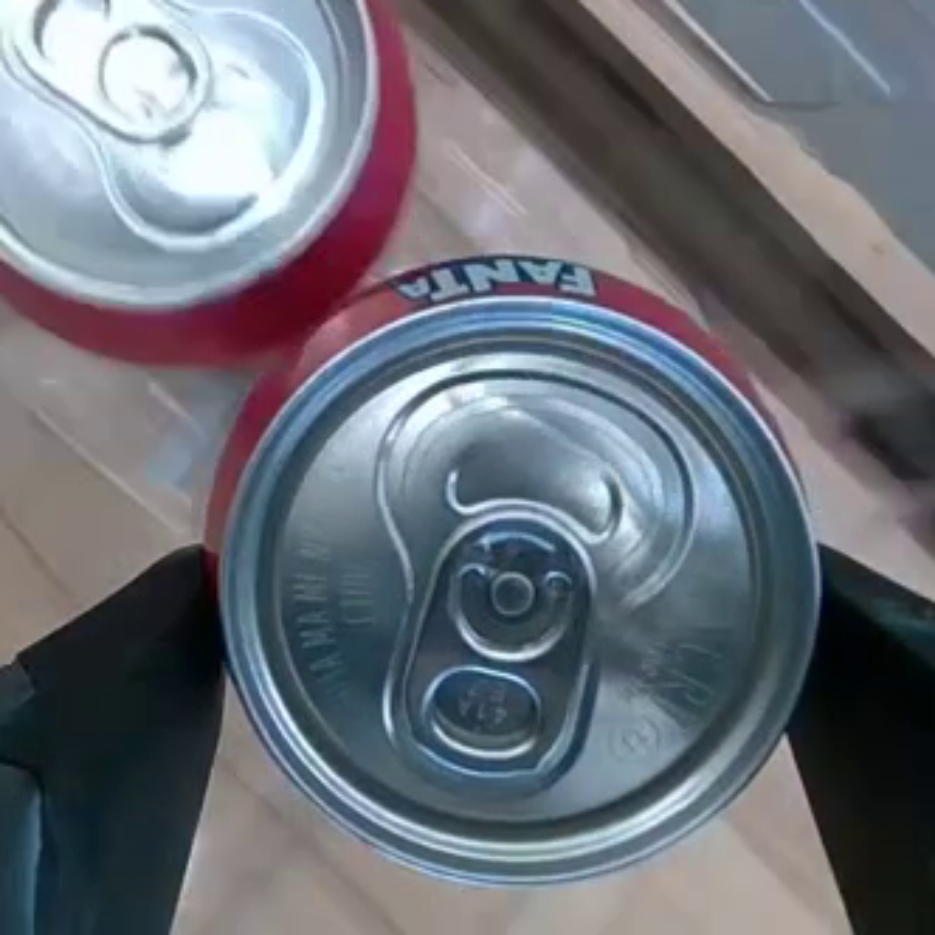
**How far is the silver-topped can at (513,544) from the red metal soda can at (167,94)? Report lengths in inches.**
2.6 inches

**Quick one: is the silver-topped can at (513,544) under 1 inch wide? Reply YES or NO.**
NO

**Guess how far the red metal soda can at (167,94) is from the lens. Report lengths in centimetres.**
10.7 centimetres

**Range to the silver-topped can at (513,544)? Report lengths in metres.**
0.083 metres

